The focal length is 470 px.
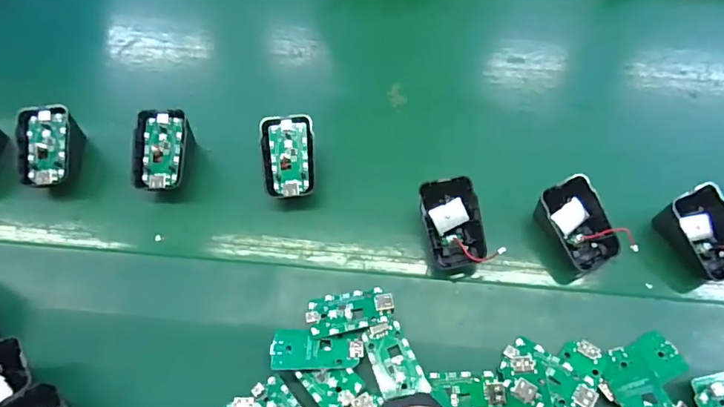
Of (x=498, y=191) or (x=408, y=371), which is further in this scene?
(x=498, y=191)

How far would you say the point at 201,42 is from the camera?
0.510m

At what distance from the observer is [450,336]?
33.9cm

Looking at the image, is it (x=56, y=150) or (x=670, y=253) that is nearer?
(x=670, y=253)

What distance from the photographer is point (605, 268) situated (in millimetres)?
370

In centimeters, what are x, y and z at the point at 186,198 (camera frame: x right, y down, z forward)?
(-15.9, -0.4, 43.7)

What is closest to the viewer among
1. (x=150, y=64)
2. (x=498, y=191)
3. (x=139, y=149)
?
(x=139, y=149)

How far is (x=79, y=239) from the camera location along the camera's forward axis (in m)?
0.404

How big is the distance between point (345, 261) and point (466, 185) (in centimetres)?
11.5

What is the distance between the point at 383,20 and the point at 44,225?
1.370 feet

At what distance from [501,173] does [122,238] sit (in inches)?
15.82

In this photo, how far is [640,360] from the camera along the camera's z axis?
313 millimetres

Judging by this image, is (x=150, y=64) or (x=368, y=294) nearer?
(x=368, y=294)

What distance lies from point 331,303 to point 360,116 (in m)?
0.289

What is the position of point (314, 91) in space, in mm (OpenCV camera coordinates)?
(-55, -133, 564)

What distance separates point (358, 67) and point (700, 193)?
38.3 cm

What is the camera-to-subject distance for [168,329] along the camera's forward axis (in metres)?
0.358

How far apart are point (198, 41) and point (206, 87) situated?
50mm

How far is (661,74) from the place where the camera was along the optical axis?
0.460m

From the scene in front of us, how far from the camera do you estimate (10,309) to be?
0.367 m

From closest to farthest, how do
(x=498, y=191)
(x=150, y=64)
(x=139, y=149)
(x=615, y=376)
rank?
(x=615, y=376) → (x=139, y=149) → (x=150, y=64) → (x=498, y=191)

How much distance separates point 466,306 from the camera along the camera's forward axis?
0.348 metres

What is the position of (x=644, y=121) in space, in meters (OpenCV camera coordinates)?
(0.289, -0.083, 0.461)
